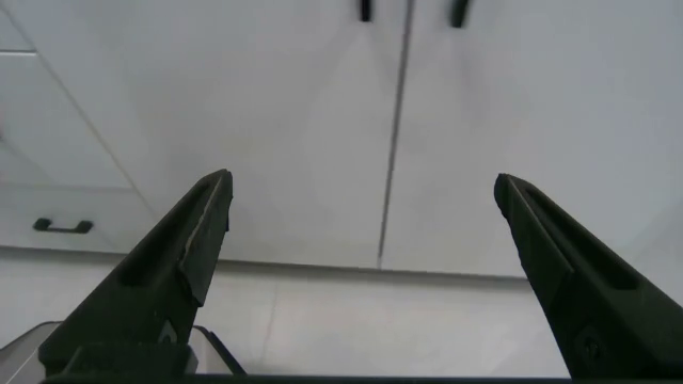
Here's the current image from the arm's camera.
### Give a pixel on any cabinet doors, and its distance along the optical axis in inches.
(320, 128), 16.6 in

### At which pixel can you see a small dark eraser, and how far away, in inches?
No small dark eraser in view, so I can't say.

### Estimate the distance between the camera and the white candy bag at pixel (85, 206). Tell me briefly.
This photo doesn't show any white candy bag.

